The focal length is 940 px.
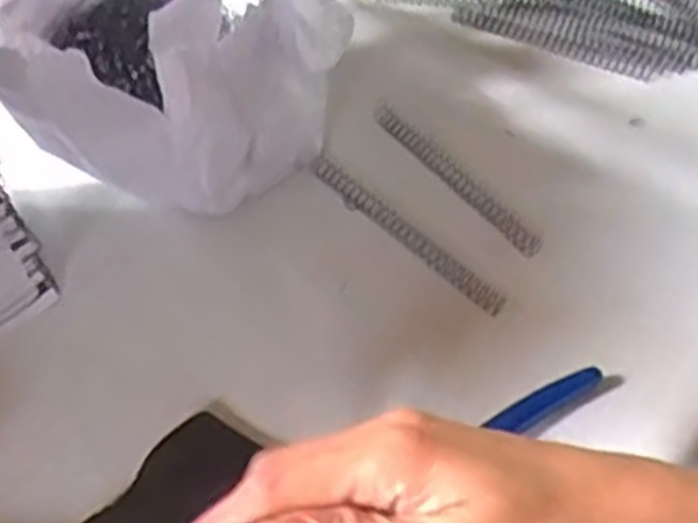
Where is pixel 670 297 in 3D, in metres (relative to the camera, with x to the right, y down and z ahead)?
(0.167, 0.019, 0.476)

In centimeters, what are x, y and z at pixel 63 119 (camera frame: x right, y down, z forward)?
(-14.2, -7.1, 48.5)

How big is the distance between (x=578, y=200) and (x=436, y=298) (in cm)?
11.2

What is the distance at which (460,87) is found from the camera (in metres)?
0.632

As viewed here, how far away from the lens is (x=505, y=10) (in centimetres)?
71.8

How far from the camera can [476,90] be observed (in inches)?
24.71

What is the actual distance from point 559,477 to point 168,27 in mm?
306

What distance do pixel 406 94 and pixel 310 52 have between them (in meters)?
0.124

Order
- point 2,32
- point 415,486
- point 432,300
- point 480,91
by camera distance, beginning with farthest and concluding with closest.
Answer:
point 480,91, point 2,32, point 432,300, point 415,486

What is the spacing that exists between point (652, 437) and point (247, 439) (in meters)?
0.188

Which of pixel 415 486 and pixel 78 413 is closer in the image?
pixel 415 486

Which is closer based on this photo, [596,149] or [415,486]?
[415,486]

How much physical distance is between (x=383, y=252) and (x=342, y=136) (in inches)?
4.23

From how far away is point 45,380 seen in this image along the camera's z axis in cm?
46.9

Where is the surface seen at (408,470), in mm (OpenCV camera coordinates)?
(17, 61, 271)

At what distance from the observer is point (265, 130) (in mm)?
536

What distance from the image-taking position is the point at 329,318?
488 mm

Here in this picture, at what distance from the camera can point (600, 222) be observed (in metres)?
0.526

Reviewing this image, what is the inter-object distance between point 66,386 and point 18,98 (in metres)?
0.146

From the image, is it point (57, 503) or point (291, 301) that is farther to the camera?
point (291, 301)

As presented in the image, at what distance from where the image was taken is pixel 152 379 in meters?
0.469

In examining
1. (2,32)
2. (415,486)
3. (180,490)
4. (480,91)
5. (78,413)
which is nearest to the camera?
(415,486)

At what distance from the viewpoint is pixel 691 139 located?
0.595m
